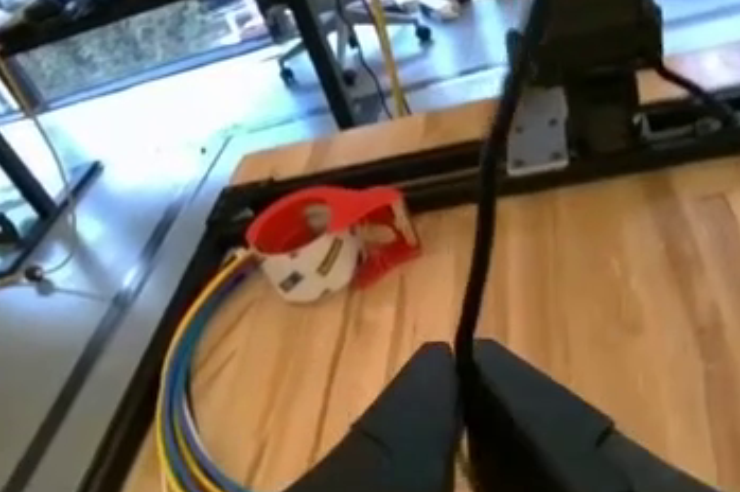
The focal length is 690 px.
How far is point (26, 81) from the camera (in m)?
3.676
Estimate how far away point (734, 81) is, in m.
0.584
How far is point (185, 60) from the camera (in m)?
3.638
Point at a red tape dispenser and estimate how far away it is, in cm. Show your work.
Location: (331, 236)
Edge pixels: (261, 262), (406, 214)
Size in the image = sqrt((406 - 261)**2 + (262 - 214)**2) = 153 px
True size ~ 12.1 cm
Depth = focal length * true size / size in the image = 690 * 12.1 / 153 = 54.6 cm
